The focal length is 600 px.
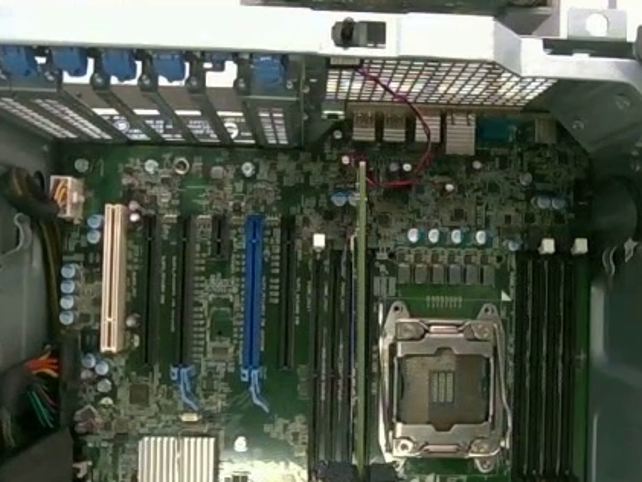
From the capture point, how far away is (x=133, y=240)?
365 millimetres

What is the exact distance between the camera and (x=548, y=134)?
350mm

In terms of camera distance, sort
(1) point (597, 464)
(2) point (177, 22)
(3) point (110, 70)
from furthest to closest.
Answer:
(1) point (597, 464), (3) point (110, 70), (2) point (177, 22)

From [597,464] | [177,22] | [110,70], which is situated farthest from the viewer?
[597,464]

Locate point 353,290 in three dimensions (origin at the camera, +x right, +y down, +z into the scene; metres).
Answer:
(0.019, 0.029, 0.350)

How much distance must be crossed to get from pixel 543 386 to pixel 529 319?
42 mm

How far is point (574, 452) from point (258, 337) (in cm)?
20.7

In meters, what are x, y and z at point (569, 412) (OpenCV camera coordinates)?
(0.154, 0.106, 0.364)

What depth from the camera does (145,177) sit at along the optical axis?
368 millimetres

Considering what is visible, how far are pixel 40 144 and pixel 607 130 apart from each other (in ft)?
1.01

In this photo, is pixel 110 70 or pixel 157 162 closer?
pixel 110 70

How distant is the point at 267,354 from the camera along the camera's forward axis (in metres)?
0.36

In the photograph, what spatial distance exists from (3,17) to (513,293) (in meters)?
0.30

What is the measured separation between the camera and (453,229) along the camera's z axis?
1.215 feet

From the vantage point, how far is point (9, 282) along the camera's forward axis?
31.8cm

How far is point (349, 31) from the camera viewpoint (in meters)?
0.22

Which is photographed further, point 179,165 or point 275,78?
point 179,165

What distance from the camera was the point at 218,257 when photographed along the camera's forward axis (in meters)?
0.36

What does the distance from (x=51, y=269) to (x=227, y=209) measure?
11.0cm

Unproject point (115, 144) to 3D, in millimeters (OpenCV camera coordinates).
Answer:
(-125, -59, 368)

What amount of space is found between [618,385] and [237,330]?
0.23 m

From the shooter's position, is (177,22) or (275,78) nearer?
(177,22)

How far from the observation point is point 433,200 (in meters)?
0.37
